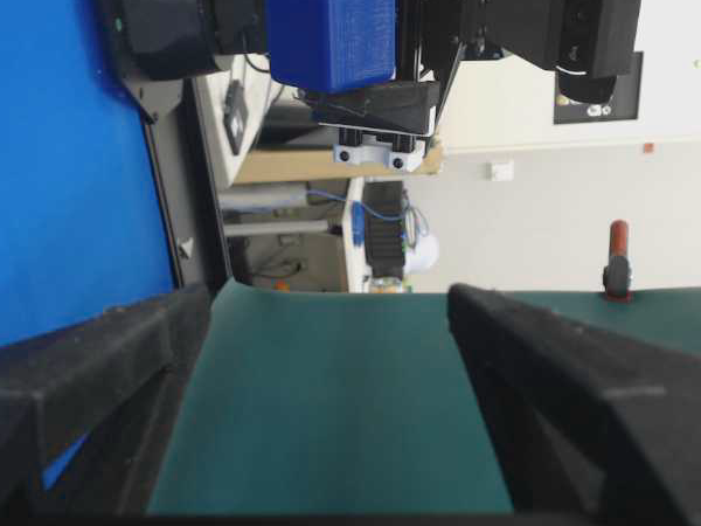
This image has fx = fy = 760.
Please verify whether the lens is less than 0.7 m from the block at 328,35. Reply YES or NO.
YES.
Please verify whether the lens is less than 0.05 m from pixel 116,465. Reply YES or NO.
NO.
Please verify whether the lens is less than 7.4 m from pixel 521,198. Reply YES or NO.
YES.
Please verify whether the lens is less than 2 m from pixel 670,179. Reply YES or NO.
NO.
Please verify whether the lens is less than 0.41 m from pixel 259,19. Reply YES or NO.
NO.
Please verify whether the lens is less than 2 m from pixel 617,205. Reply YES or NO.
NO.
